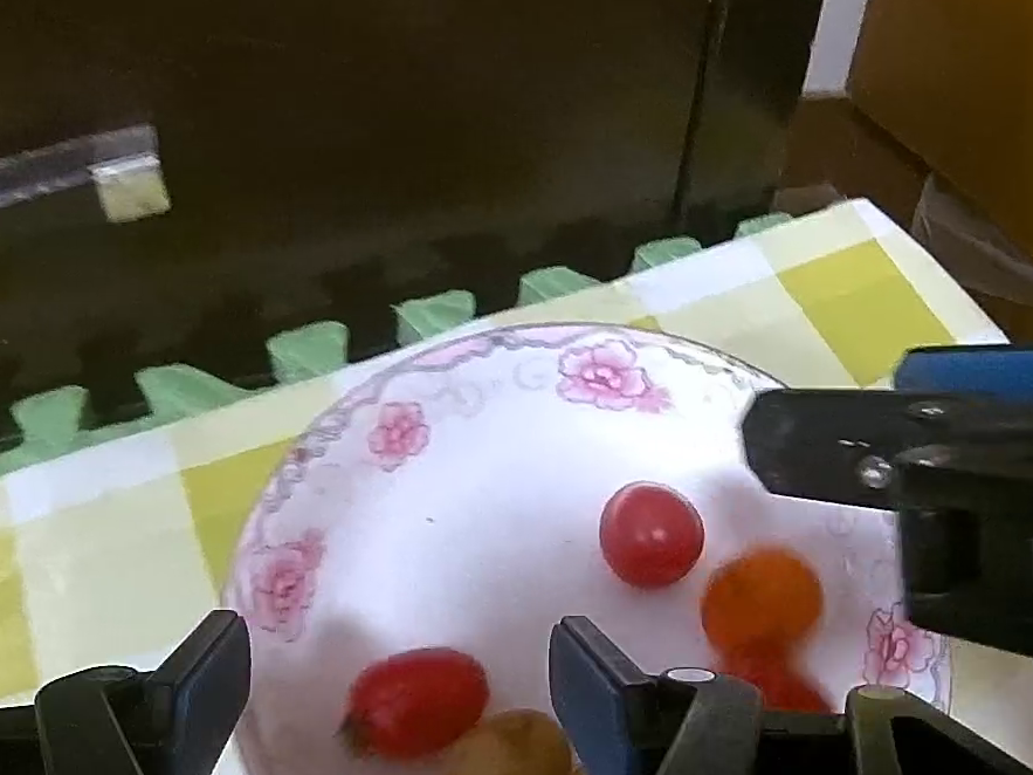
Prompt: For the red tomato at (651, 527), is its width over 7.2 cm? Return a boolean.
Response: False

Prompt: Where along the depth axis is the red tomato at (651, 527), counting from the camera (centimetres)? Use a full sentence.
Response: From the viewpoint of this photo, the red tomato at (651, 527) is 22.8 cm away.

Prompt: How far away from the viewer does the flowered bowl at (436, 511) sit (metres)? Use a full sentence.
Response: Along the camera's viewing axis, the flowered bowl at (436, 511) is 0.249 m out.

